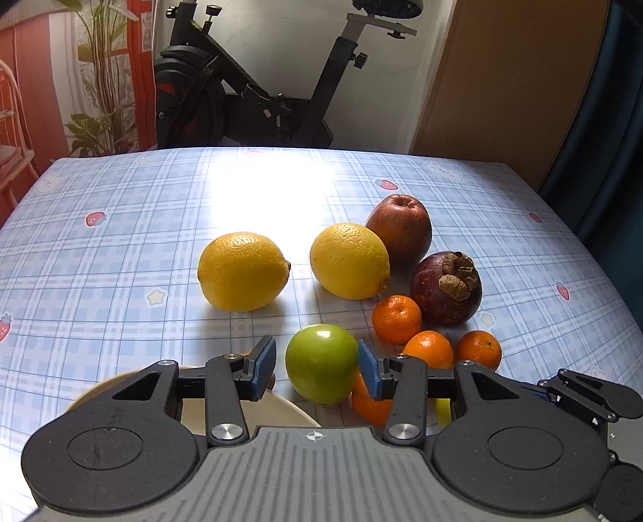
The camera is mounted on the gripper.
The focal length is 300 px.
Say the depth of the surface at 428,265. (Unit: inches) Close to 7.9 inches.
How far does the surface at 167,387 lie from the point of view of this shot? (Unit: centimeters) It's 7.4 centimeters away.
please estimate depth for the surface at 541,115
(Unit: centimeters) The surface at 541,115 sits about 39.7 centimeters away.
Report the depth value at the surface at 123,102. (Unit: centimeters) The camera is 62.2 centimeters from the surface at 123,102.
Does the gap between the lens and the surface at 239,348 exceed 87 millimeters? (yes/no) yes
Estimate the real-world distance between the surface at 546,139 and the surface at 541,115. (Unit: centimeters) About 5.1 centimeters, straight-line.
